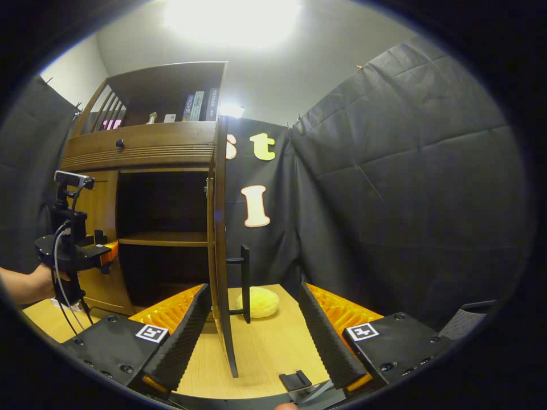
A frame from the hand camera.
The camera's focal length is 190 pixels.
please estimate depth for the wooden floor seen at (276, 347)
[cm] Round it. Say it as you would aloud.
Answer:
Thirty-nine centimetres
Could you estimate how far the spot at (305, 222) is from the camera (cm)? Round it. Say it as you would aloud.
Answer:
One hundred seven centimetres
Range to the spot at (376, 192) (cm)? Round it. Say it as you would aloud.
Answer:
Sixty-four centimetres
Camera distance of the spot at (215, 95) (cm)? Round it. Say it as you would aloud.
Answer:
Fifty-eight centimetres
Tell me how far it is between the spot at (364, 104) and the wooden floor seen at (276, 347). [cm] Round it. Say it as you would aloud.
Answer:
One hundred twelve centimetres
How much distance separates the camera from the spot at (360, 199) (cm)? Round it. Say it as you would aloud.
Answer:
Seventy-two centimetres
